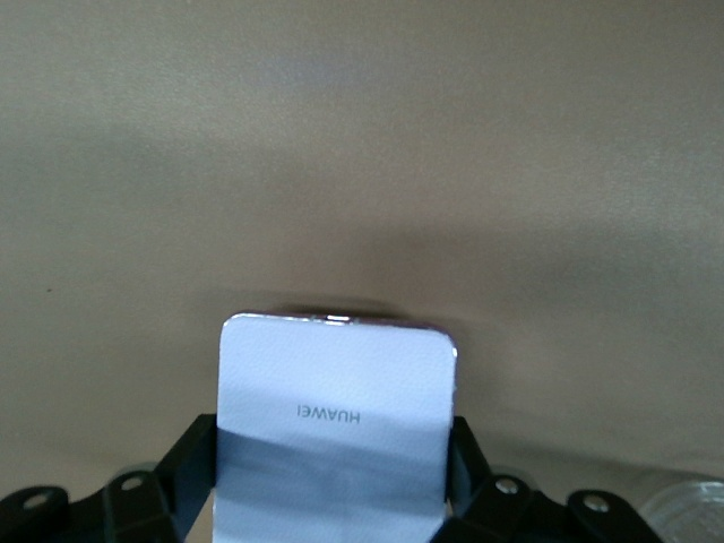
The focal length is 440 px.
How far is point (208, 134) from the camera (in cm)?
15.6
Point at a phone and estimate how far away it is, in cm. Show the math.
Position in the image: (335, 413)
Edge pixels: (219, 426), (448, 434)
Apparent span = sqrt((448 - 219)^2 + (434 - 426)^2) = 229 px
Real span: about 7.1 cm
Depth = focal length * real span / apparent span = 440 * 7.1 / 229 = 13.6 cm
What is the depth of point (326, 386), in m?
0.13
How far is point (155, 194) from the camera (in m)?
0.16
